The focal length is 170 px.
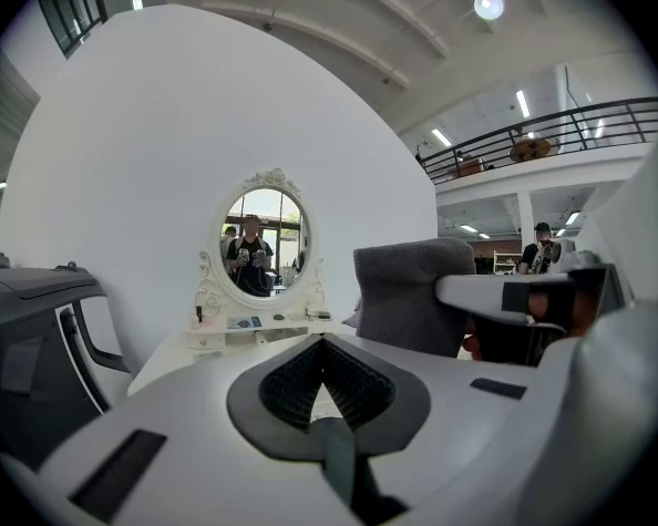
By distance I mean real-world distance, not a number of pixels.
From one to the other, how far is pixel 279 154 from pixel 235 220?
420 millimetres

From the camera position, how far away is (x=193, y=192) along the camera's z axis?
57.3 cm

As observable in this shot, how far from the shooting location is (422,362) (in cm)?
7.0

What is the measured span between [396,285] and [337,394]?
0.10 metres

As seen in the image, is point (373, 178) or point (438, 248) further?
point (373, 178)

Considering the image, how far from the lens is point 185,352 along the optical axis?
0.53m

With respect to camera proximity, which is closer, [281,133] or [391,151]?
[281,133]

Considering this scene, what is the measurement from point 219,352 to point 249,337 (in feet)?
0.49

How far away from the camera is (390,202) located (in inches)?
46.77

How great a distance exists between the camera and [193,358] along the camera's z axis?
546 mm

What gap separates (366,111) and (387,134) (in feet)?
0.90

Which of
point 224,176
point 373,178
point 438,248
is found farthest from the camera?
point 373,178

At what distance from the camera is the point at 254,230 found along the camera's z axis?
74.6 centimetres

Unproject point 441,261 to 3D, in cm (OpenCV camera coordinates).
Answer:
(11.0, 0.0, 14.8)

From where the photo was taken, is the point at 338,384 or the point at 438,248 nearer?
the point at 338,384

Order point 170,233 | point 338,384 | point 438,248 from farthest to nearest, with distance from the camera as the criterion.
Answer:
point 170,233 > point 438,248 > point 338,384

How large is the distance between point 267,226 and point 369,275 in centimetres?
73.7

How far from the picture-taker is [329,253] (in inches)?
36.14

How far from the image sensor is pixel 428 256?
0.15 metres

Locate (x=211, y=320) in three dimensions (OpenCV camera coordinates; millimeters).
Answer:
(-520, 262, 629)

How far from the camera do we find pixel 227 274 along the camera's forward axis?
0.69 m

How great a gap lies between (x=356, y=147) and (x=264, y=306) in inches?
45.62

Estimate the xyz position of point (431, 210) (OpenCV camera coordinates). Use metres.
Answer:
(1.081, -0.537, 1.564)
